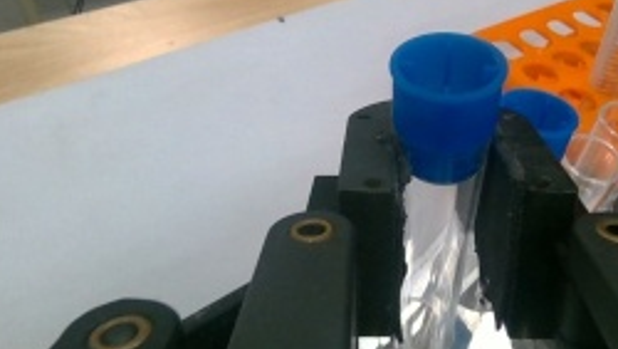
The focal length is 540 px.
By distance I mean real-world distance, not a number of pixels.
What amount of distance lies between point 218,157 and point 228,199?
2.8cm

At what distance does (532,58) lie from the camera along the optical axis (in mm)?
252

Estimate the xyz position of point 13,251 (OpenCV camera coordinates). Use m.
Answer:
(-0.118, 0.030, 0.234)

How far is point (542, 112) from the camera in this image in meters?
0.09

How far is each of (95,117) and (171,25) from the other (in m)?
0.12

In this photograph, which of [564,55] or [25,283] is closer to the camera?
[25,283]

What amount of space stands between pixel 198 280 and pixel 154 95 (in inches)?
4.85

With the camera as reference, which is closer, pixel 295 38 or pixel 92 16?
pixel 295 38

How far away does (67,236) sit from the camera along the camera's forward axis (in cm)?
24.0

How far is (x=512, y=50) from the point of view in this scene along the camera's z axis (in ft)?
0.85

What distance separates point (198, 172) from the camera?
0.869 feet

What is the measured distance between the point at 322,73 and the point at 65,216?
0.509ft

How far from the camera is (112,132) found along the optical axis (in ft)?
0.93

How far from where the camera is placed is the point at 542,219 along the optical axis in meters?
0.07

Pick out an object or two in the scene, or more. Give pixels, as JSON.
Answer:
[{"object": "blue cap", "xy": [448, 107]}, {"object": "uncapped clear tube", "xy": [609, 142]}]

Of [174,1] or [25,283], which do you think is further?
[174,1]

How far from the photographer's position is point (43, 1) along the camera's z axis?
1492 millimetres

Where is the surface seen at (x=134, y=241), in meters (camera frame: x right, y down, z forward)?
(-0.072, 0.028, 0.238)
